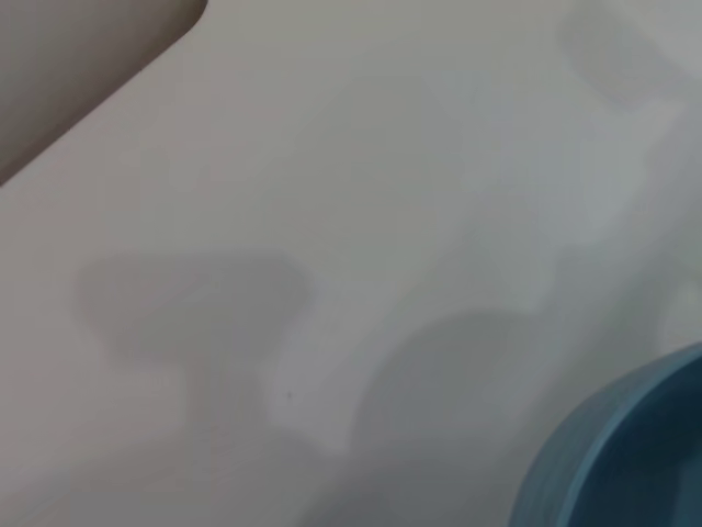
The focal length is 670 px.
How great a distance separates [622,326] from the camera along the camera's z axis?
0.33 m

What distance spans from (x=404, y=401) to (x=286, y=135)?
6.09 inches

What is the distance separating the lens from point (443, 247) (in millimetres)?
341

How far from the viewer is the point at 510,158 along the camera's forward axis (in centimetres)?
36.4

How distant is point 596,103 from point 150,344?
0.27 metres

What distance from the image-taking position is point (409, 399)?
31.0cm

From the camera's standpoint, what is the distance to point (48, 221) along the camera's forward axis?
0.34 m

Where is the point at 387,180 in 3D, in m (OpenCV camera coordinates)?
(0.023, -0.046, 0.354)

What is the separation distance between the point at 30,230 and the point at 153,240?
0.06 meters

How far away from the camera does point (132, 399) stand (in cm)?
30.4

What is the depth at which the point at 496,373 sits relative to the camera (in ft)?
1.04

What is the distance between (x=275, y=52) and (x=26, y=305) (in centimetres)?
19.0

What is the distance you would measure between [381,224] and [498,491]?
0.455 feet

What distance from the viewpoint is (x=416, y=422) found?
1.004 ft

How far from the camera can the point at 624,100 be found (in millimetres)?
382

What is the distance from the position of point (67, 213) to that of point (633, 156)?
0.983 ft

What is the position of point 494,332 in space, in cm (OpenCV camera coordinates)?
(7.3, 3.2, 32.5)

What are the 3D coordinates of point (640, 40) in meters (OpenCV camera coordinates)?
(0.175, -0.134, 0.399)
